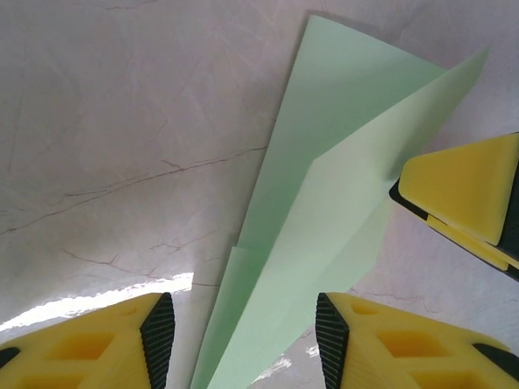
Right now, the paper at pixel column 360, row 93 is 11.2 cm from the gripper tips.
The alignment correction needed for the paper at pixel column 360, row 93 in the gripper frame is 5.4 cm right and 3.9 cm up.
